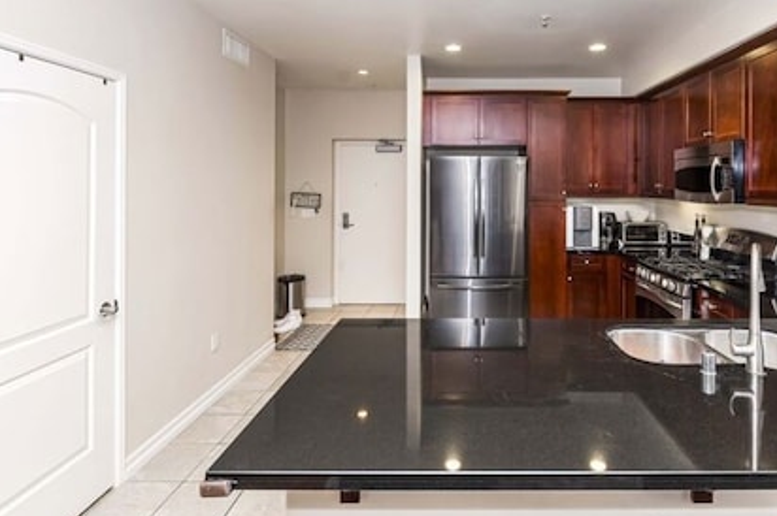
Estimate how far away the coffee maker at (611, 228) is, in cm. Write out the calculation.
Edge pixels: (610, 211), (610, 252)
Real size ≈ 37.4 cm
Size in pixels = 252 − 211 = 41 px
Focal length ≈ 550 px
Depth = focal length × real size / size in pixels = 550 × 37.4 / 41 = 501.7 cm
